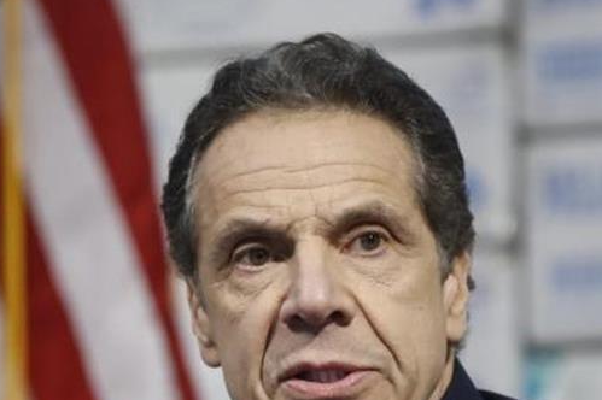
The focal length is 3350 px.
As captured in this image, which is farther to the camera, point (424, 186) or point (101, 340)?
point (101, 340)

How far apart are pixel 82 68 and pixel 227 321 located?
2.49m

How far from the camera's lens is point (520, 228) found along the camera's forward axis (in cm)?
520

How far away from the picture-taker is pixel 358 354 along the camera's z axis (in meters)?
2.69

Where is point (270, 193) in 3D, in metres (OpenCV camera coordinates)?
(-0.02, -0.01, 2.76)

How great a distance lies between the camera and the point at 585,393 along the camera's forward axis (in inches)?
202

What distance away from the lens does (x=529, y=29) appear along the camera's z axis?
524 centimetres

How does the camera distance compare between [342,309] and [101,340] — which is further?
[101,340]

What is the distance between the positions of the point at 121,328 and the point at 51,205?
0.75ft

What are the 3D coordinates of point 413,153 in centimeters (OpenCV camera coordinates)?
(9, -4, 283)

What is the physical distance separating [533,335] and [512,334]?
0.22ft

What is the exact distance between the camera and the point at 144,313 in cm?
520

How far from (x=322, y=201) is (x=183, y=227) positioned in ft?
0.91

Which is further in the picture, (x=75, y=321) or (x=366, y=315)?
(x=75, y=321)

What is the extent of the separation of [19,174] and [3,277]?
17 cm

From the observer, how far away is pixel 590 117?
5194 mm

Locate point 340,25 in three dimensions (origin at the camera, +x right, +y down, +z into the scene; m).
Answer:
(0.06, -0.27, 5.23)

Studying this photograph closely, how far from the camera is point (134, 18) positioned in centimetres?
538

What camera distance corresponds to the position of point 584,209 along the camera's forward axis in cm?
517

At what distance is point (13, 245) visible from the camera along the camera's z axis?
5168 millimetres

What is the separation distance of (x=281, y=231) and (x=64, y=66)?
101 inches
